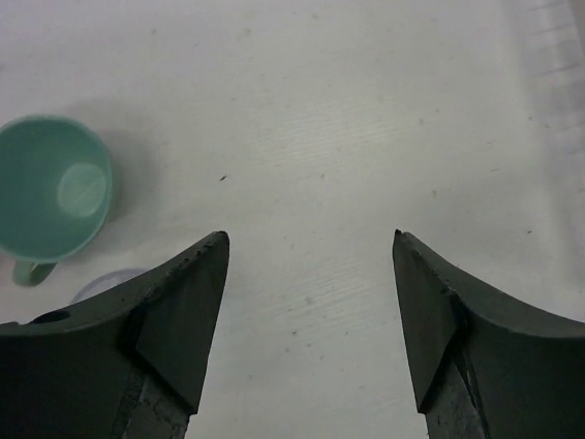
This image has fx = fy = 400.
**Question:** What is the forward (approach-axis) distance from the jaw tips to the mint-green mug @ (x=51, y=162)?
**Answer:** 13.8 cm

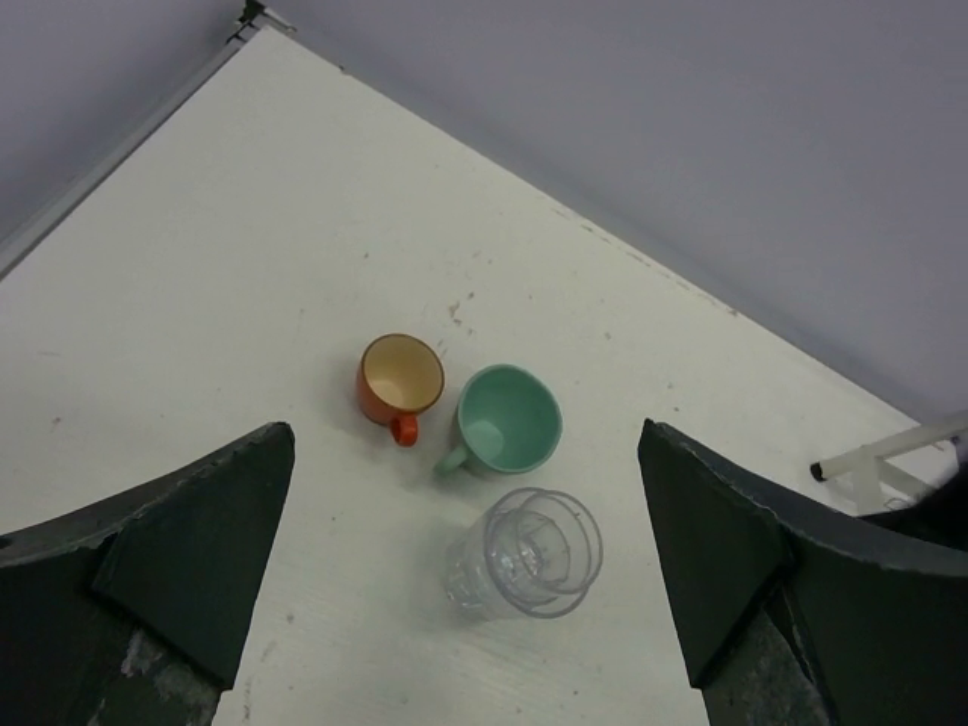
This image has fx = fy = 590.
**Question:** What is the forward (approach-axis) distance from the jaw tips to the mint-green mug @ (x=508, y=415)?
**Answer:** 22.5 cm

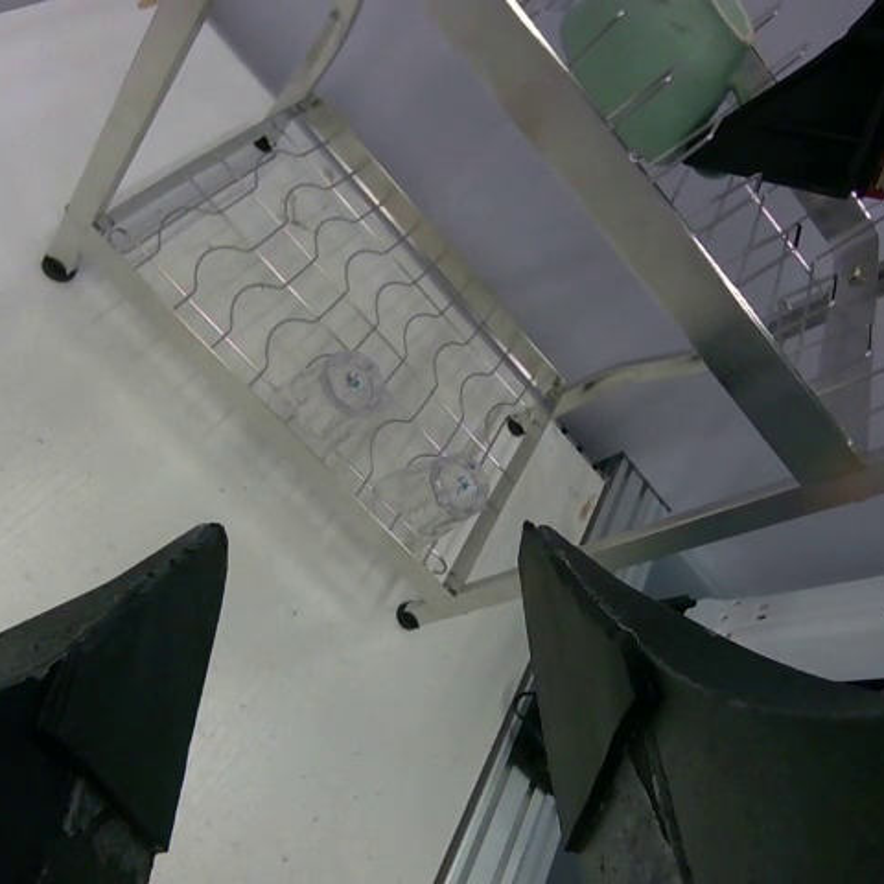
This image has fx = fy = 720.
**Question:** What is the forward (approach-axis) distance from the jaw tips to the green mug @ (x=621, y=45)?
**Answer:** 29.3 cm

